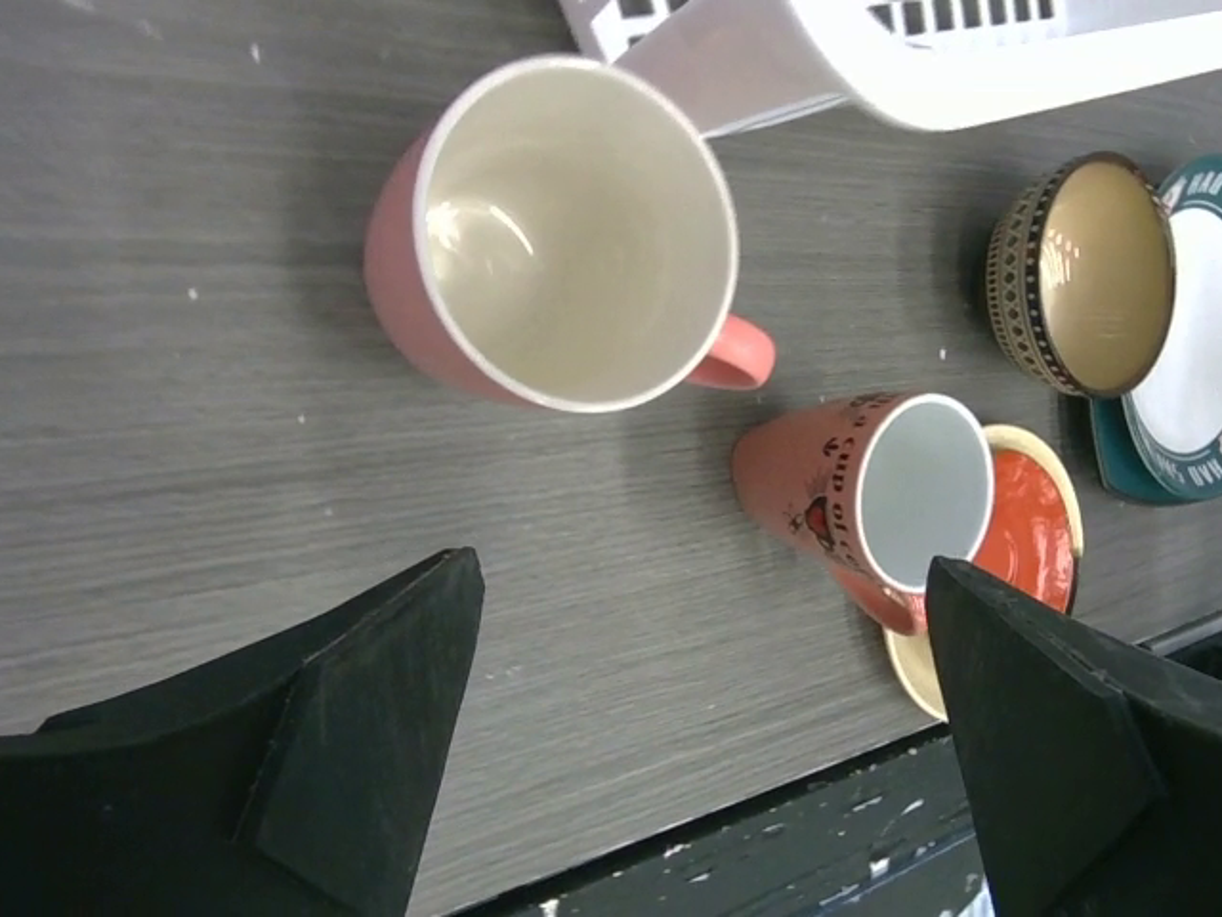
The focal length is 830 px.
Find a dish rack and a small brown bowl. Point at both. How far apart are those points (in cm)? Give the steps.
Dish rack: pixel (948, 65), depth ≈ 18.9 cm
Small brown bowl: pixel (1075, 295), depth ≈ 40.3 cm
Gap in the image plane ≈ 12.4 cm
Depth gap = 40.3 - 18.9 = 21.4 cm
Total distance = √(gap in the image plane² + depth gap²) = √(12.4² + 21.4²) = 24.7 cm
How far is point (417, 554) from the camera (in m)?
0.276
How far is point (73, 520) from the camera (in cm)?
22.3
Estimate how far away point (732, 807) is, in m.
0.362
